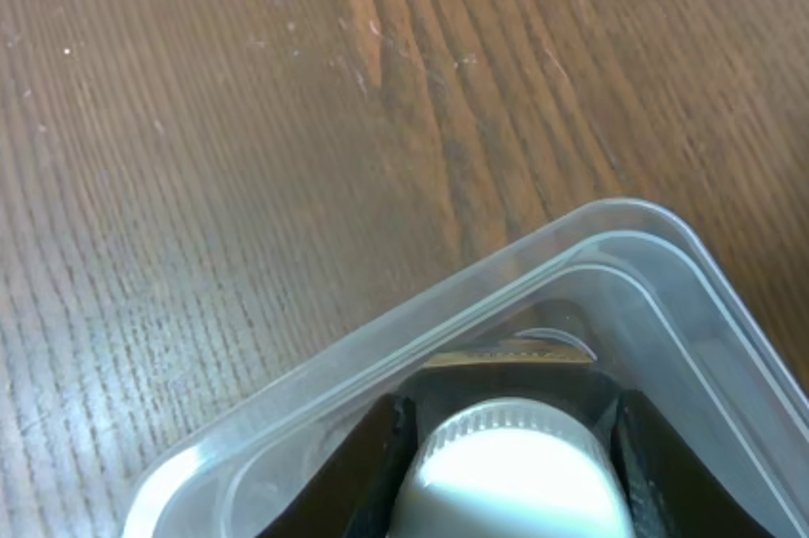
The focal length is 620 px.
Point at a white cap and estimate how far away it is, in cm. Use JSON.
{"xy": [510, 487], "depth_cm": 7.6}
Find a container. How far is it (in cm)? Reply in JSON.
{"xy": [607, 283], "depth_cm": 23.0}
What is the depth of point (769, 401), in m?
0.23
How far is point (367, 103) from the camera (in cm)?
24.0
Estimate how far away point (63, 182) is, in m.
0.23
